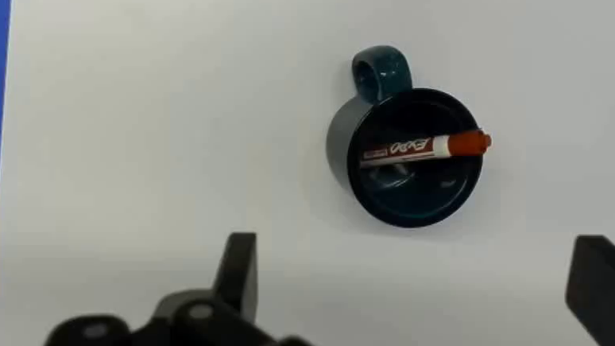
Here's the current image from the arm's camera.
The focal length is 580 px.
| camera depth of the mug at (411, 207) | 44.7 centimeters |
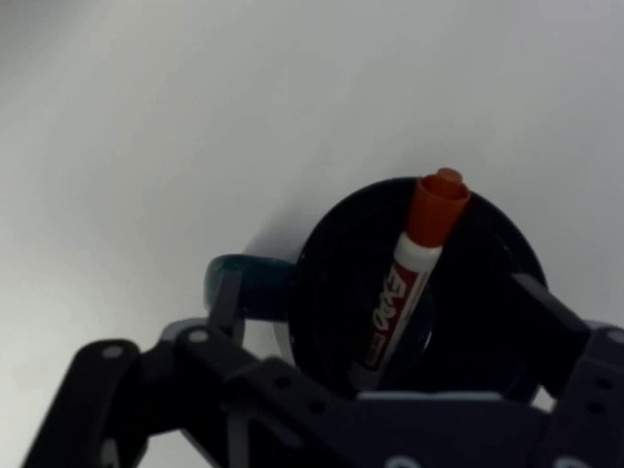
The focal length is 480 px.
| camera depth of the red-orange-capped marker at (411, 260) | 18.3 centimeters |
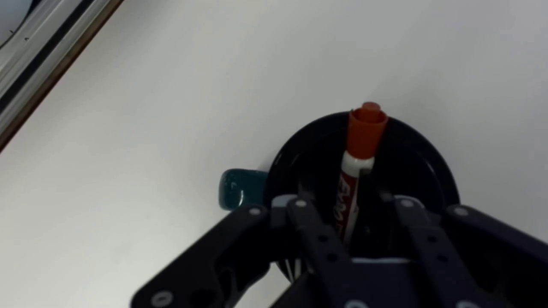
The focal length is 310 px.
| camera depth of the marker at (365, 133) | 15.5 centimeters |
